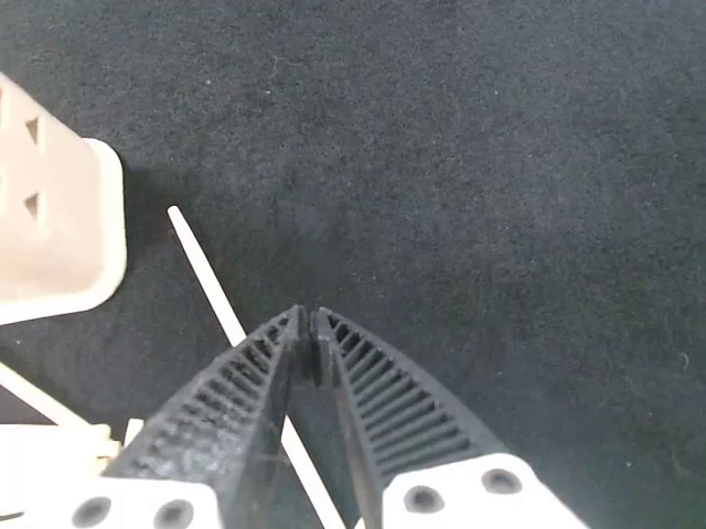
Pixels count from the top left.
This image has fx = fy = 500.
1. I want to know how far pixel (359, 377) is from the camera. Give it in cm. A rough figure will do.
about 10 cm
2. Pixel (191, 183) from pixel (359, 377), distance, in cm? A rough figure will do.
about 13 cm
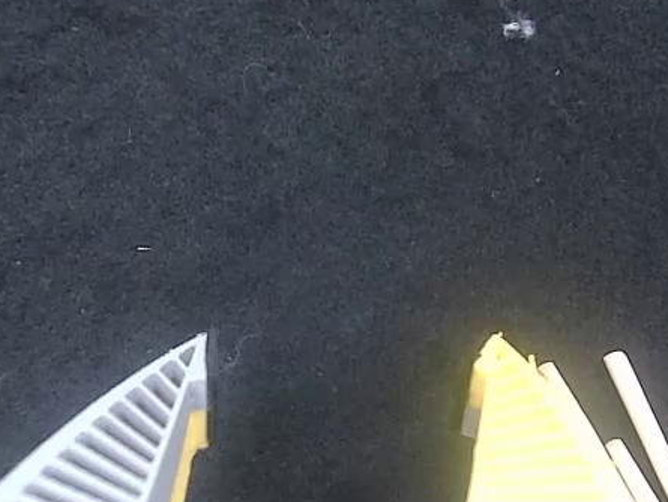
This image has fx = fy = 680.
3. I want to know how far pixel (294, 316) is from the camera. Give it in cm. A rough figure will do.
about 16 cm
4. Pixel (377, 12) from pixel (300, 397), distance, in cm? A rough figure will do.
about 10 cm
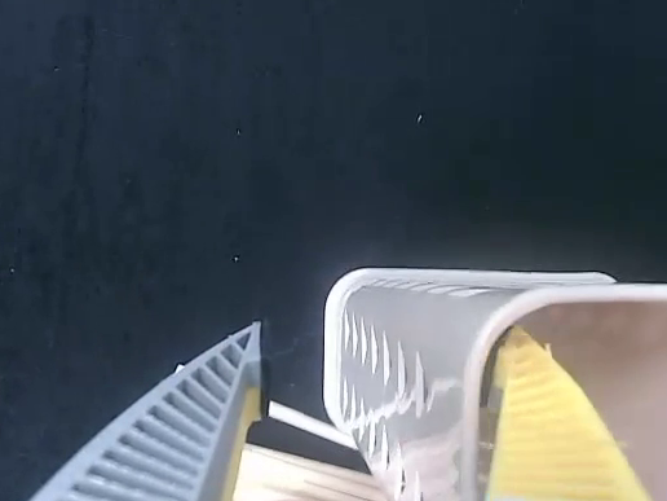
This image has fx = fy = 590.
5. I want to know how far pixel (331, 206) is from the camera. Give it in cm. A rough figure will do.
about 26 cm
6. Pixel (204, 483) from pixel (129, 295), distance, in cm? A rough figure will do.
about 18 cm
